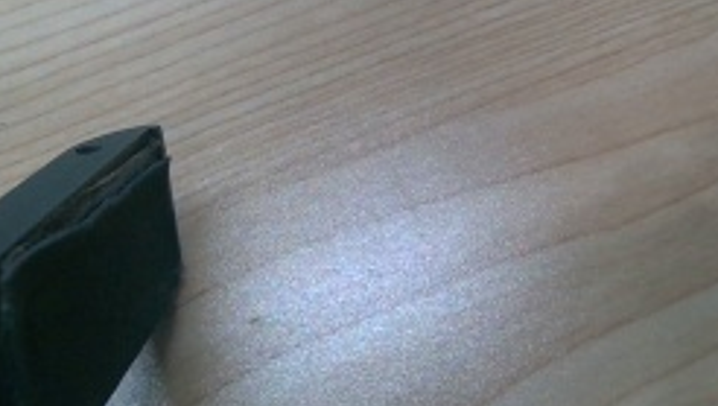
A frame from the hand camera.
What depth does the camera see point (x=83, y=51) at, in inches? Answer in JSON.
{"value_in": 4.5}

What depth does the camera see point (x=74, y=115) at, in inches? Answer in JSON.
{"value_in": 4.3}

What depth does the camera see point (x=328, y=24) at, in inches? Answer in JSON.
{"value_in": 4.5}

